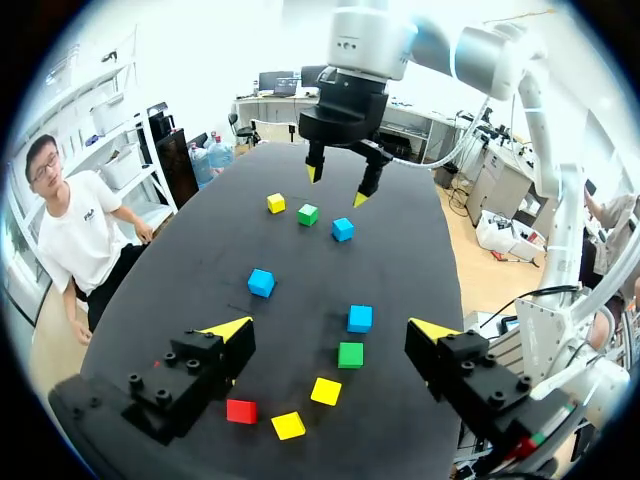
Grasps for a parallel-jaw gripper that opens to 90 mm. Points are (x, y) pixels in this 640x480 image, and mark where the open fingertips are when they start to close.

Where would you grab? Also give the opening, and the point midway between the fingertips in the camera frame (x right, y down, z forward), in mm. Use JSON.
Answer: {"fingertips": [[329, 357], [367, 357]], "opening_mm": 52, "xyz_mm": [26, 154, 255]}

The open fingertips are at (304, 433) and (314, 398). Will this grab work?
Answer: No

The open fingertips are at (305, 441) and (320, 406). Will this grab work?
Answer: No

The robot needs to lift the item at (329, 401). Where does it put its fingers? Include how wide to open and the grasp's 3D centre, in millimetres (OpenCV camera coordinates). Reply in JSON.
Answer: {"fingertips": [[306, 386], [344, 397]], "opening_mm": 52, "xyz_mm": [-6, 188, 220]}

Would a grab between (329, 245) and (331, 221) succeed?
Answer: No

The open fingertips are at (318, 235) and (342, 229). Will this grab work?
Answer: No

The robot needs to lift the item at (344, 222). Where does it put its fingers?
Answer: [[330, 222], [352, 245]]

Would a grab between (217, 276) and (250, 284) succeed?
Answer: No

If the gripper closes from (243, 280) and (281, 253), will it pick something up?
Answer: No

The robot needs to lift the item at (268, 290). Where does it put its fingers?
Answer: [[244, 281], [282, 290]]

